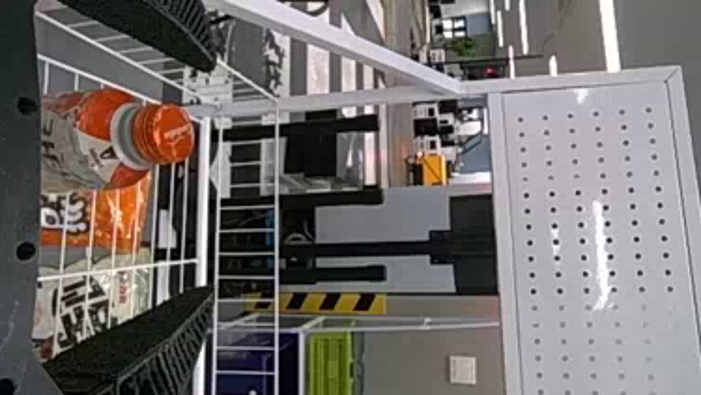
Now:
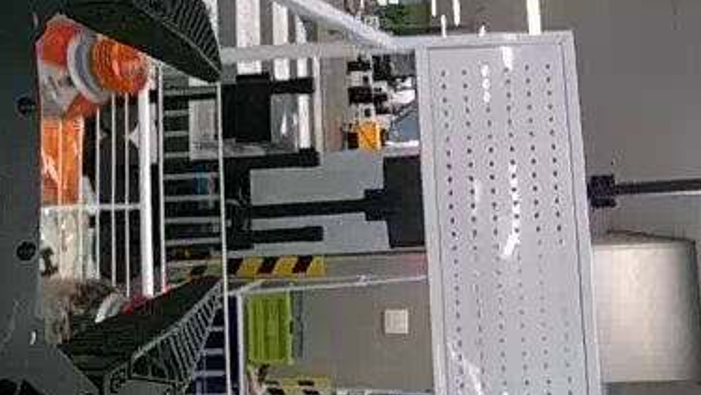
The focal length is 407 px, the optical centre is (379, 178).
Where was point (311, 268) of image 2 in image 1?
[373, 307]
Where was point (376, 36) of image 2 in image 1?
[445, 81]
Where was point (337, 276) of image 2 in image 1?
[399, 316]
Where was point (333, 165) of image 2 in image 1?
[398, 203]
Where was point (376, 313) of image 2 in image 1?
[441, 360]
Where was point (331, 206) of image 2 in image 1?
[396, 247]
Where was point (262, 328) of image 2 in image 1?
[323, 369]
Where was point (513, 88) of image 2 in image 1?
[606, 136]
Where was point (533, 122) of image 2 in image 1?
[633, 175]
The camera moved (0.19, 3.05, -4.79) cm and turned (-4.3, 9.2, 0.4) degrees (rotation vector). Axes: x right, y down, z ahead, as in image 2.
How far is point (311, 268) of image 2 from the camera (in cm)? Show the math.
Match in image 1: (373, 307)
Lens distortion: small
With the camera's turn undone = (373, 307) rotated by (4.3, -9.2, -0.4) degrees = (308, 276)
Parallax in y = 276 − 268 = 8 px, too small to triangulate
Depth ≈ 203.6 cm
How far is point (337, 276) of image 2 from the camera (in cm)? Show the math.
Match in image 1: (399, 316)
Lens distortion: small
With the camera's turn undone = (399, 316) rotated by (4.3, -9.2, -0.4) degrees = (335, 283)
Parallax in y = 283 − 276 = 7 px, too small to triangulate
Depth ≈ 209.4 cm
